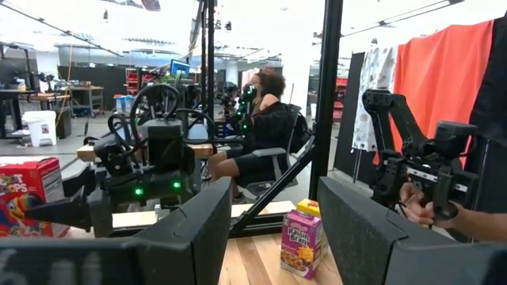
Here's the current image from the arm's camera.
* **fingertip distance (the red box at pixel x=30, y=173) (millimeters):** 430
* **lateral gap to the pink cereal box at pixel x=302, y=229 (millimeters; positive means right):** +83
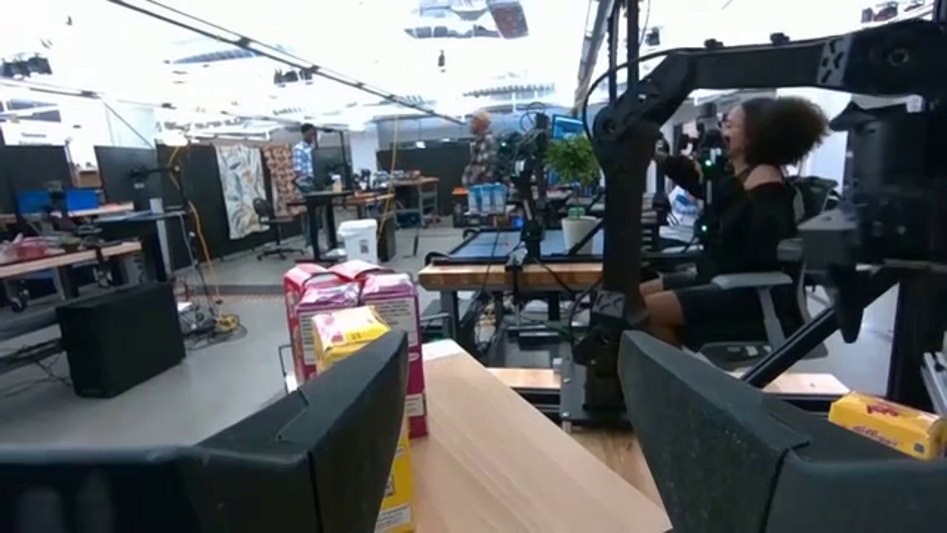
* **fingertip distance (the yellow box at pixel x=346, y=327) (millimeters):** 185
